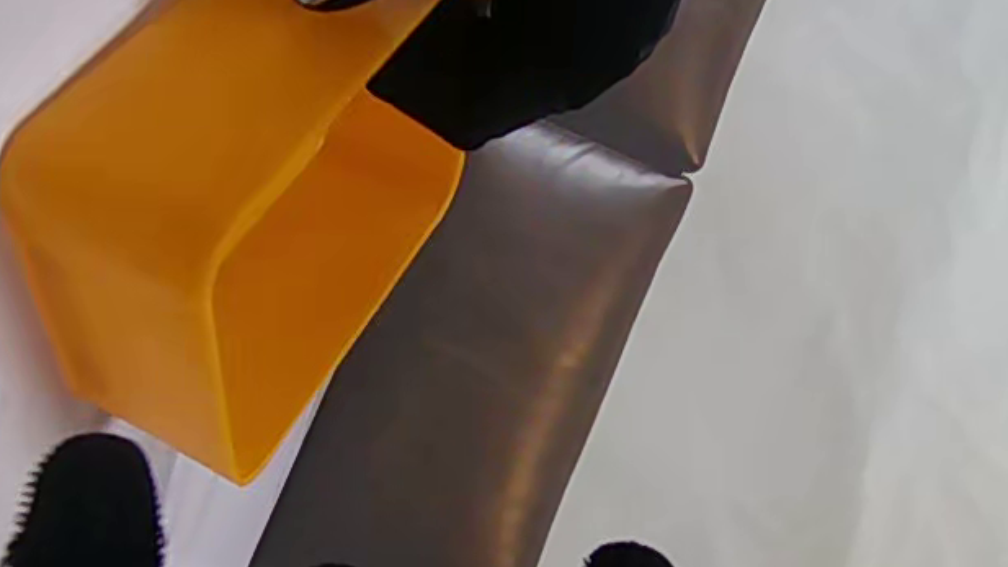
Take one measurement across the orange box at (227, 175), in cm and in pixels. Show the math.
Physical size ≈ 13.4 cm
Endpoints: (75, 391), (343, 12)
Size in pixels = √((343 - 75)² + (391 - 12)²) = 464 px
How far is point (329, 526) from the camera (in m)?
0.607
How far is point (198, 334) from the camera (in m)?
0.205
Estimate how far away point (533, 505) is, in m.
0.607
